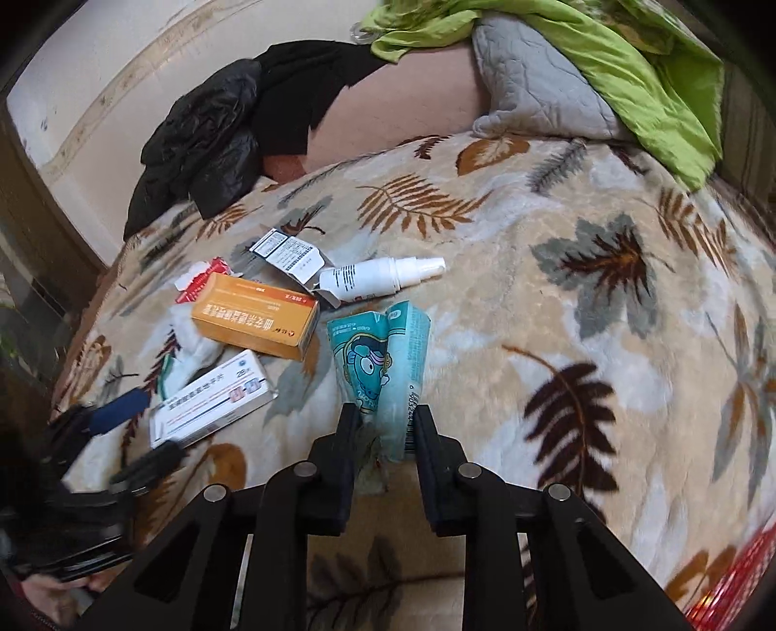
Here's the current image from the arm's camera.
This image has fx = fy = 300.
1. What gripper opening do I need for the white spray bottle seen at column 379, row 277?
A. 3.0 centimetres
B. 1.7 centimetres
A.
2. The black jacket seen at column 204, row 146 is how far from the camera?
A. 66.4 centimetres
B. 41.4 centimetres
B.
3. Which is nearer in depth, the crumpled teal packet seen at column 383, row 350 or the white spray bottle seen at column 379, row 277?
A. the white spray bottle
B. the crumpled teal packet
B.
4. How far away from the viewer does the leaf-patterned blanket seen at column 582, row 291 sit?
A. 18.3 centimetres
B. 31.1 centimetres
A.
